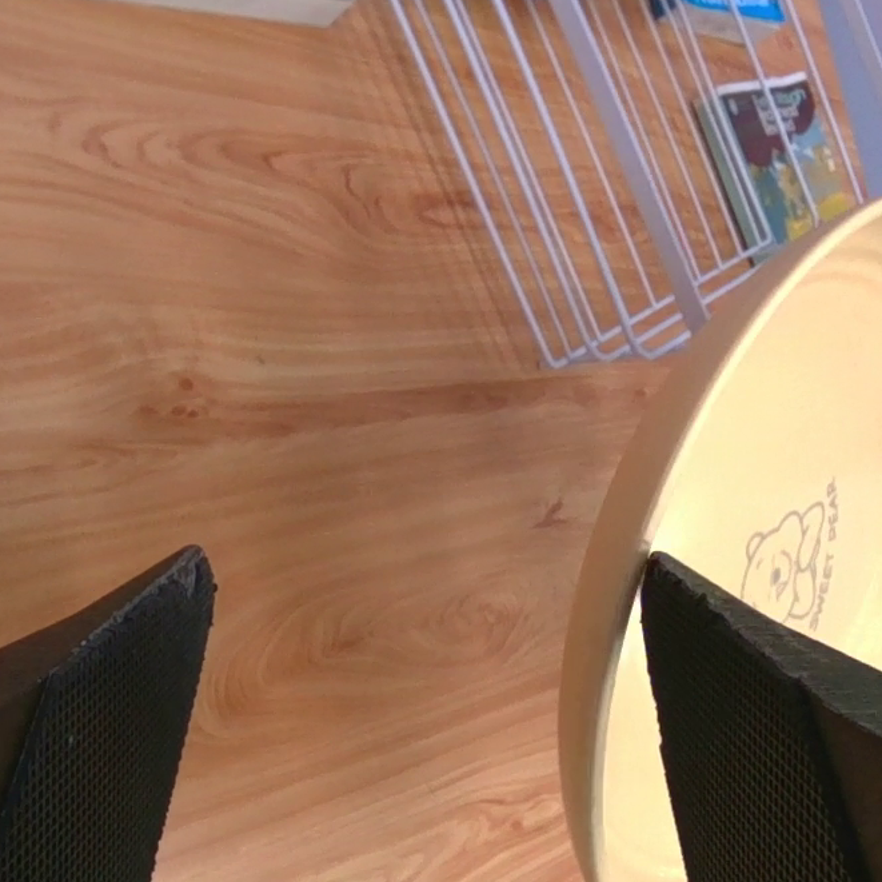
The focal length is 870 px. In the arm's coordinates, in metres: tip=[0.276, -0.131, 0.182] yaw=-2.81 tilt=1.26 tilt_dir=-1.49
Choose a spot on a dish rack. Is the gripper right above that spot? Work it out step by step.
Dish rack: at (559, 156)
Going straight down, the gripper lands at: (95, 643)
Offset right in the image ≈ 0.214 m
Offset up in the image ≈ 0.278 m
Image right, in the arm's axes = (cos(yaw), sin(yaw)) = (cos(-2.81), sin(-2.81)) = (-0.946, -0.326)
Image up, in the arm's axes = (-sin(yaw), cos(yaw)) = (0.326, -0.946)
Move = offset right × image right + offset up × image up = 0.214 × (-0.946, -0.326) + 0.278 × (0.326, -0.946) = (-0.112, -0.333) m
Goal = tip + move = (0.276, -0.131) + (-0.112, -0.333) = (0.164, -0.464) m
Length of the move = √((-0.112)² + (-0.333)²) = 0.351 m
Lined up (within 0.02 m)? 0.351 ≥ 0.02, so no
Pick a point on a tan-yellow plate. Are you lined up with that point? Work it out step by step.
Tan-yellow plate: at (874, 343)
Going straight down, the gripper lands at: (95, 643)
Offset right in the image ≈ 0.122 m
Offset up in the image ≈ 0.069 m
Image right, in the arm's axes = (cos(yaw), sin(yaw)) = (cos(-2.81), sin(-2.81)) = (-0.946, -0.326)
Image up, in the arm's axes = (-sin(yaw), cos(yaw)) = (0.326, -0.946)
Move = offset right × image right + offset up × image up = 0.122 × (-0.946, -0.326) + 0.069 × (0.326, -0.946) = (-0.093, -0.105) m
Goal = tip + move = (0.276, -0.131) + (-0.093, -0.105) = (0.183, -0.236) m
Length of the move = √((-0.093)² + (-0.105)²) = 0.140 m
Lined up (within 0.02 m)? 0.140 ≥ 0.02, so no
